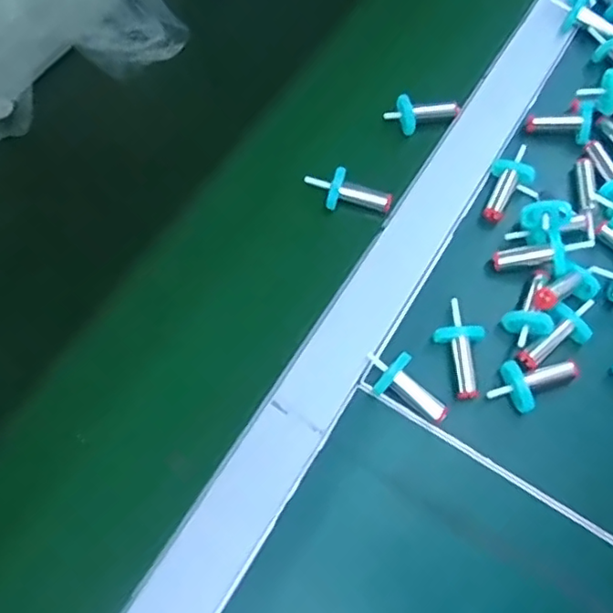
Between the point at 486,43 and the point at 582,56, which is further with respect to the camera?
the point at 486,43

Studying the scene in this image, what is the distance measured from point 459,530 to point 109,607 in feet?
1.080

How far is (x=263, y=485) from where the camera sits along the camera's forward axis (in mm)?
369

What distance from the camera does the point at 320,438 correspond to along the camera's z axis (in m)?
0.371

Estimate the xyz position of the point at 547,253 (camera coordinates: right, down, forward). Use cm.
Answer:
(15.8, -3.5, 38.2)

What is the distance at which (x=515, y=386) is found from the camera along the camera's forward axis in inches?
14.37

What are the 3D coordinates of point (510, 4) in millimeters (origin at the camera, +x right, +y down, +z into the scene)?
(191, -284, 538)

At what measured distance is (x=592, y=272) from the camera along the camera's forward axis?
387mm

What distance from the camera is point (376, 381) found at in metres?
0.379

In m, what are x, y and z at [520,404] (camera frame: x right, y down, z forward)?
(0.131, 0.060, 0.363)

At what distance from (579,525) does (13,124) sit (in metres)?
0.470

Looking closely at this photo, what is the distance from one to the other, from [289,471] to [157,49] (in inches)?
12.34

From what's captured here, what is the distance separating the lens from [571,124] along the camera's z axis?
43.1 centimetres

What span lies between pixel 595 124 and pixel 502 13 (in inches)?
6.76

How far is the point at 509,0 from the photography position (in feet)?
1.762

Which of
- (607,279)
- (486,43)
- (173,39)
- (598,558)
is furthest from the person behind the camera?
(486,43)

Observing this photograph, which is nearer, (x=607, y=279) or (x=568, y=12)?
(x=607, y=279)

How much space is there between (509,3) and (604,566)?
0.475 metres

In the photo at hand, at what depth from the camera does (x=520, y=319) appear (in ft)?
1.236

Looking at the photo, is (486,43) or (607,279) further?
(486,43)

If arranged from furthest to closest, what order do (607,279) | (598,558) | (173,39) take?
1. (173,39)
2. (607,279)
3. (598,558)

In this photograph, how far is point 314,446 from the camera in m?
0.370
